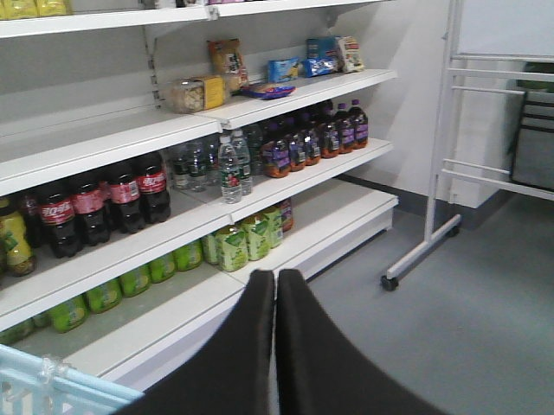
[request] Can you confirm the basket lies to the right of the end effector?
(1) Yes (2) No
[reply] 2
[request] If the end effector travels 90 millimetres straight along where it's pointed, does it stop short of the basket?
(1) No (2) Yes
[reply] 2
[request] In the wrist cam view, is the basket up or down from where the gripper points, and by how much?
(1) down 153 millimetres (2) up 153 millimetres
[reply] 1
